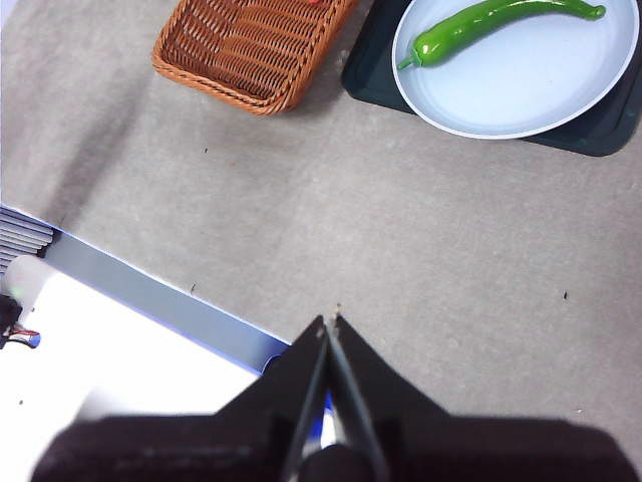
The camera is separated from the point at [14, 322] by 55.2 centimetres.
The distance from the camera to the plate at pixel [522, 90] is 40.2 centimetres.
The point at [599, 16] has a depth from the camera of 38.7 centimetres.
The camera sees the pepper at pixel [502, 22] at a depth of 41.2 centimetres.
The tray at pixel [366, 70] is at a depth of 46.3 centimetres.
From the camera, the point at [166, 61] is more distant than the point at [429, 334] by 12.9 centimetres.
The distance from the camera to the point at [388, 213] is 42.2 centimetres.
